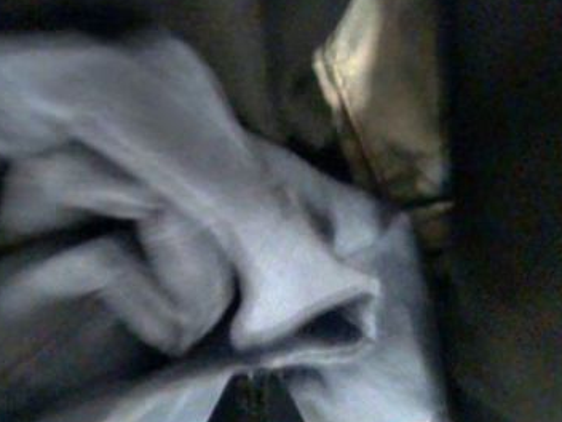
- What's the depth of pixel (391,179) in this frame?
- Pixel (391,179) sits about 12.5 cm away.
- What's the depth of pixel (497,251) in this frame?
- Pixel (497,251) sits about 10.1 cm away.
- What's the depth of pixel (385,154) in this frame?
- Pixel (385,154) sits about 12.3 cm away.
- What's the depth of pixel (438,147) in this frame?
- Pixel (438,147) sits about 11.8 cm away.
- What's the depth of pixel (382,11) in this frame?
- Pixel (382,11) sits about 10.9 cm away.
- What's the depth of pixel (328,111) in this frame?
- Pixel (328,111) sits about 12.0 cm away.
